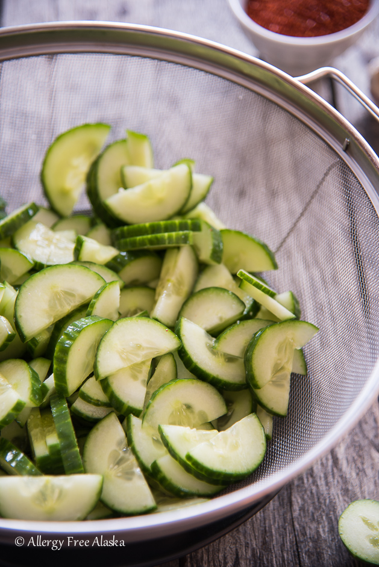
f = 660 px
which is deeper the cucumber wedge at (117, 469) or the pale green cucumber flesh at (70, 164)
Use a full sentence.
Between the cucumber wedge at (117, 469) and the pale green cucumber flesh at (70, 164), the greater distance from the camera belongs to the pale green cucumber flesh.
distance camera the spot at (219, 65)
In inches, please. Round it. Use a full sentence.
From the viewpoint of this photo, the spot at (219, 65) is 13 inches away.
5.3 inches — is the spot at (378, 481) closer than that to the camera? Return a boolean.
false
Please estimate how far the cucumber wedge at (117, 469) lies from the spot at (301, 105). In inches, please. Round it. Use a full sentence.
As the crow flies, the cucumber wedge at (117, 469) to the spot at (301, 105) is 7 inches.
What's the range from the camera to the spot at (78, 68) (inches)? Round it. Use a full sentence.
The distance between the lens and the spot at (78, 68) is 13 inches.
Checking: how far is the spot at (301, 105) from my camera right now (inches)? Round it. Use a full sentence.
The camera's distance to the spot at (301, 105) comes out to 12 inches.
